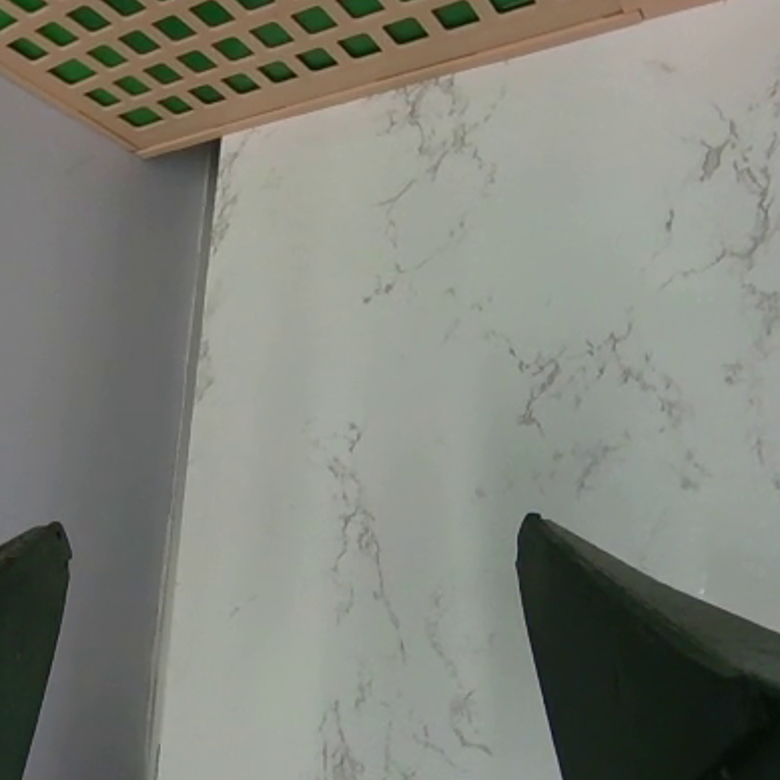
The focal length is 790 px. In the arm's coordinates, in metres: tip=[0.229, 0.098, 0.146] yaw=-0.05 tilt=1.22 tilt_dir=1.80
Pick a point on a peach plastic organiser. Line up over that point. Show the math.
Peach plastic organiser: pixel (173, 53)
Spot straight below the gripper: (549, 582)
Error right in the picture ≈ -0.118 m
Error up in the picture ≈ 0.220 m
Picture right, in the arm's axes = (cos(yaw), sin(yaw)) = (cos(-0.05), sin(-0.05)) = (0.999, -0.050)
Picture up, in the arm's axes = (-sin(yaw), cos(yaw)) = (0.050, 0.999)
Move = error right × picture right + error up × picture up = -0.118 × (0.999, -0.050) + 0.220 × (0.050, 0.999) = (-0.107, 0.226) m
New position = tip + move = (0.229, 0.098) + (-0.107, 0.226) = (0.122, 0.324) m
Length of the move = √((-0.107)² + 0.226²) = 0.250 m
Lined up before the move (within 0.02 m)? 0.250 ≥ 0.02, so no
